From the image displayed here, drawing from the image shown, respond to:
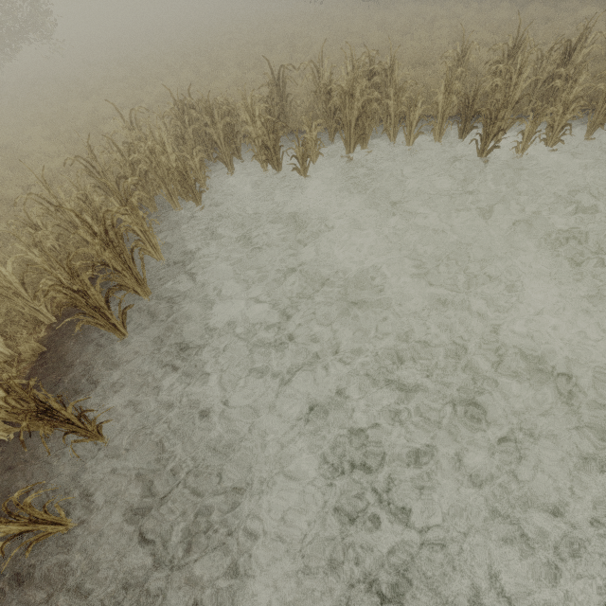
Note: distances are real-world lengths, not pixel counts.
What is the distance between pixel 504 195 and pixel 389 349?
4642 mm

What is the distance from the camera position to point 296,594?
9.59 feet

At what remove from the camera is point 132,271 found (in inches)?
207

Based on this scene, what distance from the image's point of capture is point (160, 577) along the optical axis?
311 cm

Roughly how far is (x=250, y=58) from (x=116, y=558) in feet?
63.5

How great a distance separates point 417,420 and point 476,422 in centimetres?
71

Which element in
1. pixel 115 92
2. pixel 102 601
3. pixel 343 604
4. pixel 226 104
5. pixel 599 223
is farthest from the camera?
pixel 115 92

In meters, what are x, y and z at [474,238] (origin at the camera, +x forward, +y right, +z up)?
(5.81, 3.30, 1.24)

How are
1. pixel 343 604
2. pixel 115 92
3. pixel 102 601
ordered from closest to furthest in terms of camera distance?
1. pixel 343 604
2. pixel 102 601
3. pixel 115 92

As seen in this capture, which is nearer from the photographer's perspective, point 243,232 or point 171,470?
point 171,470

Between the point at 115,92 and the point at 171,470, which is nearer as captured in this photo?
the point at 171,470

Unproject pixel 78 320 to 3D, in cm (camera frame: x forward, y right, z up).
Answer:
(558, -414, -32)

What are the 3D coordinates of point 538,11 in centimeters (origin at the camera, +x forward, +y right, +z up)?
(1292, 1003, 1242)

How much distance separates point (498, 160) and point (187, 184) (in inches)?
292

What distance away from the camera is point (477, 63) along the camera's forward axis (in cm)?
930

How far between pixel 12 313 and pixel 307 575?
626cm

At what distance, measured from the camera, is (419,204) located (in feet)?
21.9

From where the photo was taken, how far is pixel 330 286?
216 inches

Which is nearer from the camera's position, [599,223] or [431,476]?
[431,476]

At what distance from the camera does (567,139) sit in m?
7.20

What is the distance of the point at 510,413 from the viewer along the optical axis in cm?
378

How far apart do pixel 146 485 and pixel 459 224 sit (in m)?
6.75
